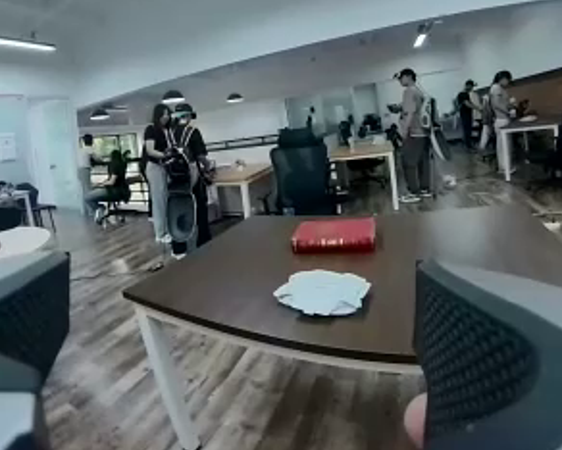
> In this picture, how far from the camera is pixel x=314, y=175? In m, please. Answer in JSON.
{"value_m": 2.7}
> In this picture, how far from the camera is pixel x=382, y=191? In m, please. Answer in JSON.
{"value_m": 4.6}
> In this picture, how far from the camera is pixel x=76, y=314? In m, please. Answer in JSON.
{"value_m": 2.1}
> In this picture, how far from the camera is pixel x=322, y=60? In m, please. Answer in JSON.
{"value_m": 5.2}
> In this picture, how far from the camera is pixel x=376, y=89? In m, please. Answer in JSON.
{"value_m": 5.2}
